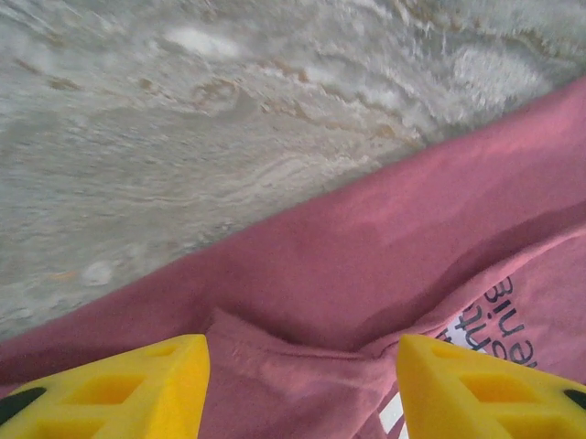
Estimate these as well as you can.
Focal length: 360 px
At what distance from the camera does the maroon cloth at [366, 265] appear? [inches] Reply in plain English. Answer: The camera is 6.9in from the maroon cloth at [366, 265].
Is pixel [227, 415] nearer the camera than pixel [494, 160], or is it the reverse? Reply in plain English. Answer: It looks like pixel [227, 415] is nearer.
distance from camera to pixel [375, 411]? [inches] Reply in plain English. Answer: Its depth is about 6.7in.
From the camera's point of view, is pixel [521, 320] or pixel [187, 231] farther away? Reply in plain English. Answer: It would be pixel [521, 320].
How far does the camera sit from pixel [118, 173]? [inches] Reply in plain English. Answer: About 6.0in from the camera.
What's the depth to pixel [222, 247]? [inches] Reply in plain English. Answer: Roughly 6.3in.
